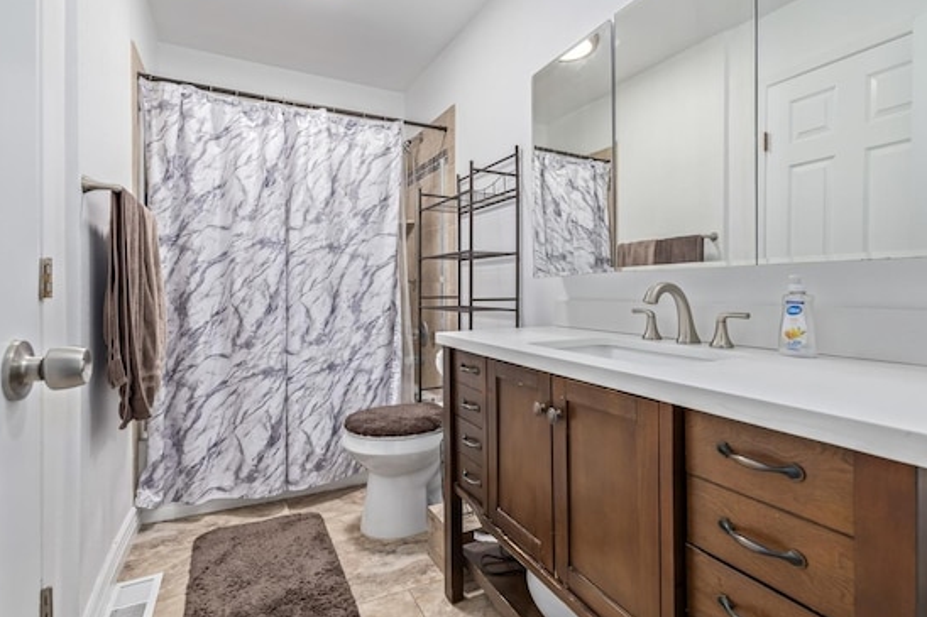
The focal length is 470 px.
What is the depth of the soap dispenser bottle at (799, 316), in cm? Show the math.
Opposite edges: (797, 275), (797, 356)
Actual span ≈ 18.4 cm
Span in pixels = 356 - 275 = 81 px
Depth = focal length × actual span / span in pixels = 470 × 18.4 / 81 = 106.8 cm
